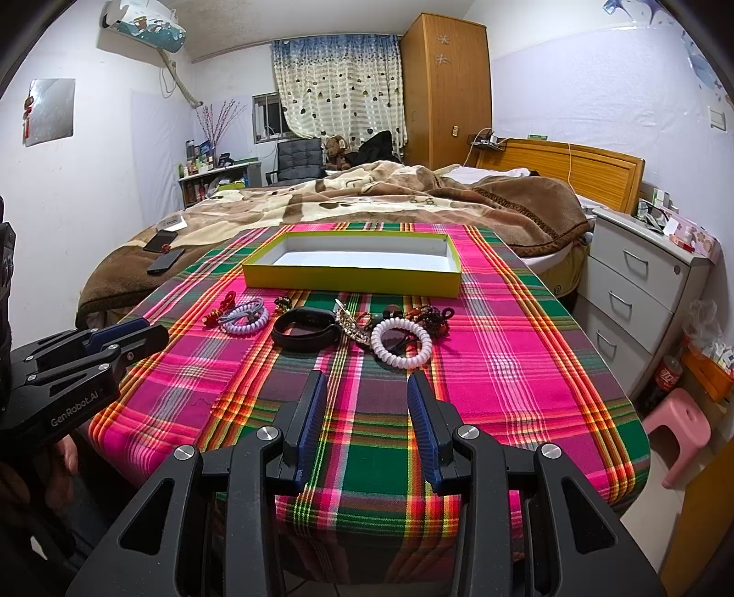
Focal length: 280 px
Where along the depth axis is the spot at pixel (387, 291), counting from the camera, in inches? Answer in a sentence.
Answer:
From where the picture was taken, the spot at pixel (387, 291) is about 13in away.
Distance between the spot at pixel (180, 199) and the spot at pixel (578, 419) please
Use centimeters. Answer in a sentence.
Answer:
The spot at pixel (180, 199) and the spot at pixel (578, 419) are 294cm apart.
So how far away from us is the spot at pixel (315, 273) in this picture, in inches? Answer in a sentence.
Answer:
From the viewpoint of this photo, the spot at pixel (315, 273) is 13in away.
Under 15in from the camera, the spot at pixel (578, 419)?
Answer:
Yes.
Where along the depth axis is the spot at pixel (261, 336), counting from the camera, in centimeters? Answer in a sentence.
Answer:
The depth of the spot at pixel (261, 336) is 27cm.
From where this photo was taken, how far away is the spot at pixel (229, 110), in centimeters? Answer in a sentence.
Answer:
From the lens, the spot at pixel (229, 110) is about 214cm away.
